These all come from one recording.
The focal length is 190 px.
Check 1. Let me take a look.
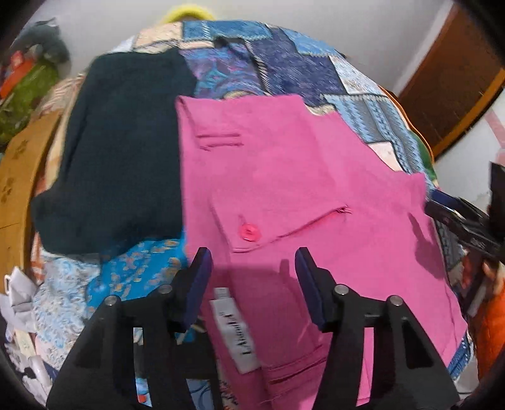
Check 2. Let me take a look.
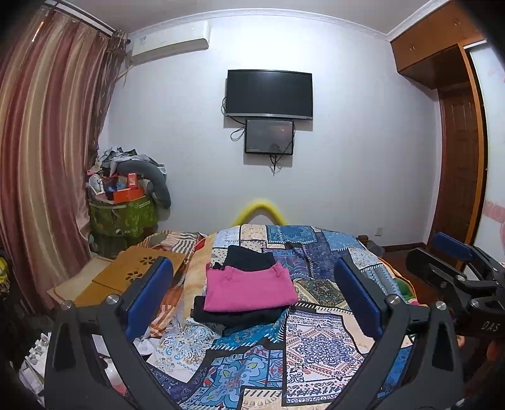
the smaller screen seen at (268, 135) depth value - 1493mm
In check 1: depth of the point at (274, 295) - 129mm
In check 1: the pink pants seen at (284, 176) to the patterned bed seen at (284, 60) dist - 373mm
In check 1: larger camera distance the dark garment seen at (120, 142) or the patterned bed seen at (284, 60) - the patterned bed
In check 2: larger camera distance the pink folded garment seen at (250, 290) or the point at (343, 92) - the point at (343, 92)
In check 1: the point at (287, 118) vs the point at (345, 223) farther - the point at (287, 118)
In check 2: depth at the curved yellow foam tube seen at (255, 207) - 1693mm
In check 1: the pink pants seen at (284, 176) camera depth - 196mm
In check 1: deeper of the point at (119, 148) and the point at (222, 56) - the point at (222, 56)
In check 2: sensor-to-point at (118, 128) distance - 1574mm
